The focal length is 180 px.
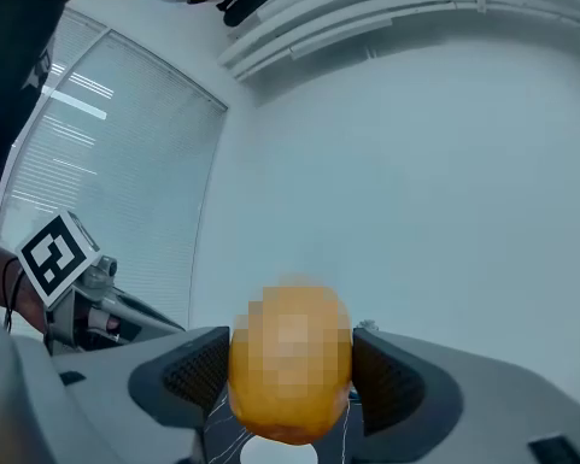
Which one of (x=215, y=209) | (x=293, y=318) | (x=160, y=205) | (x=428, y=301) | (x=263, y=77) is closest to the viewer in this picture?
(x=293, y=318)

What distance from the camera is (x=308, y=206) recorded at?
1.007m

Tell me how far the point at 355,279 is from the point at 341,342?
77.8 centimetres

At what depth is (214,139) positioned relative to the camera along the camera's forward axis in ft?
4.156

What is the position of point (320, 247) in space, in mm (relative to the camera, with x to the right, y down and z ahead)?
(153, 79, 913)

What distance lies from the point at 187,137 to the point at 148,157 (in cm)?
31.8

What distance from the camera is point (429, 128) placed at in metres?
0.718

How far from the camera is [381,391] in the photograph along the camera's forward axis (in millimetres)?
49

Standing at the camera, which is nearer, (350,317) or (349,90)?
(350,317)

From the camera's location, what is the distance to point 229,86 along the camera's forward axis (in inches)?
53.13

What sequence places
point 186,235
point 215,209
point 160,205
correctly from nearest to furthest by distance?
point 160,205
point 186,235
point 215,209

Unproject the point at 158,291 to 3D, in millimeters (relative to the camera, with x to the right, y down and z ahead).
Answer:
(-753, 331, 879)

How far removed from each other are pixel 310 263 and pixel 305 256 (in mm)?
48

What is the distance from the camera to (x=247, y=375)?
2.40 inches

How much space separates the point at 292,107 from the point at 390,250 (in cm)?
129.8

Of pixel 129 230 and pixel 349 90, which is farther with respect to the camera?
pixel 349 90

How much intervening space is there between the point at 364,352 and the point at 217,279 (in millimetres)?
1177

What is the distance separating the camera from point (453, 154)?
2.090 feet

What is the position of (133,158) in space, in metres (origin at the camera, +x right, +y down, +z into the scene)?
(-0.874, -0.419, 0.800)

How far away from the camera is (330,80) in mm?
1170

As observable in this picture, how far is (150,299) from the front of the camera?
2.723ft

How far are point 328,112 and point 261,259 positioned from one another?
1.071m

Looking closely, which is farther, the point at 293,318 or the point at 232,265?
the point at 232,265
